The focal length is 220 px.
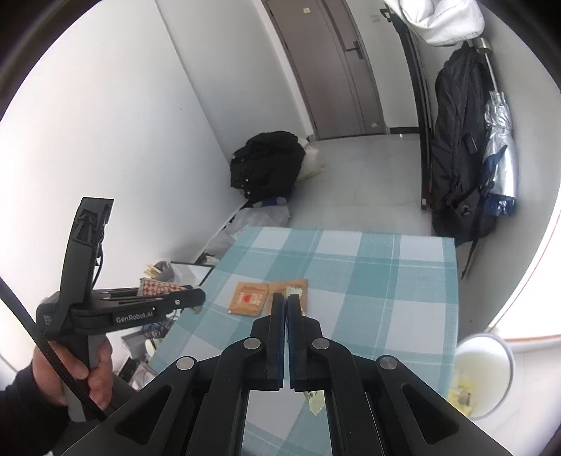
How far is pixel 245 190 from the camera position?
1.149 m

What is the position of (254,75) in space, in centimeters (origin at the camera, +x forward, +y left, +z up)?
(144.4, 28.0, 145.7)

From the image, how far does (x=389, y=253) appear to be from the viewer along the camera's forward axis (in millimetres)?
321

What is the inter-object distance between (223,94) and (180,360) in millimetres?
1624

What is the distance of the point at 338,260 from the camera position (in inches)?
13.79

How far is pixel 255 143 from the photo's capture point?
1144mm

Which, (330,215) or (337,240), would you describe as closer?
(337,240)

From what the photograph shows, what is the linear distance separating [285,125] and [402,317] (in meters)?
2.139

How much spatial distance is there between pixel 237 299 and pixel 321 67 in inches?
96.21

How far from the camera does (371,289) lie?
0.947 ft

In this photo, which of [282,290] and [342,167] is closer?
[282,290]

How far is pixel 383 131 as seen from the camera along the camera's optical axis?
6.489 ft

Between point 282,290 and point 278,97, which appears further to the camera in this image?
point 278,97

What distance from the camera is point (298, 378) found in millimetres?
64

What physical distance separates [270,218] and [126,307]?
40.51 inches

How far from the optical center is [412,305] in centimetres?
24.3

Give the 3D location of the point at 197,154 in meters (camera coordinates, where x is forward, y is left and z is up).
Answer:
(1.097, 0.511, 0.516)

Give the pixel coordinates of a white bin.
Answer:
[486, 372]
